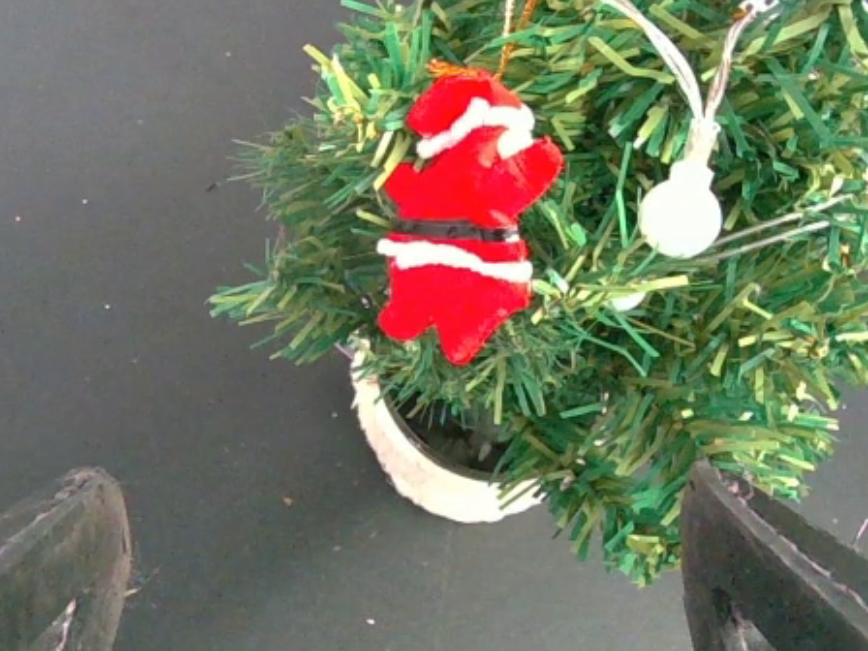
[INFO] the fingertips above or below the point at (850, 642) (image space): Above.
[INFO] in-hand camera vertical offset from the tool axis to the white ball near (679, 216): 0.015 m up.
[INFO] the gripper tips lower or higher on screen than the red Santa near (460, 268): Lower.
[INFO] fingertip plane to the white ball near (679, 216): 0.061 m.
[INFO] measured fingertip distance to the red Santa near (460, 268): 0.061 m.
